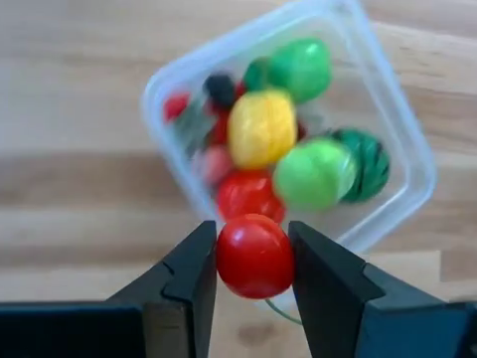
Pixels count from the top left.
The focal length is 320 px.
How wide should I open the fingers to get around the yellow fruit located at (262, 123)?
Answer: 4.8 centimetres, roughly.
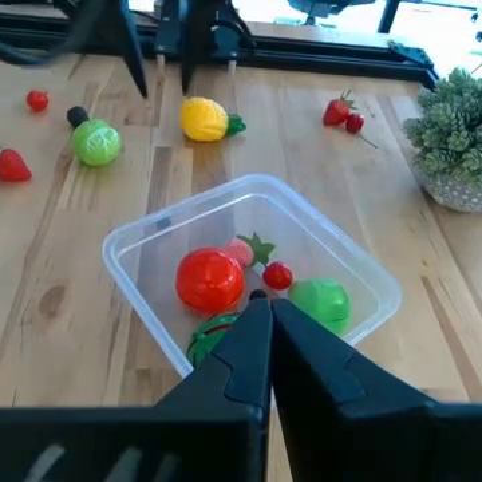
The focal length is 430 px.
How wide should I open the fingers to get around the red tomato located at (212, 281)?
Answer: 5.4 centimetres, roughly.
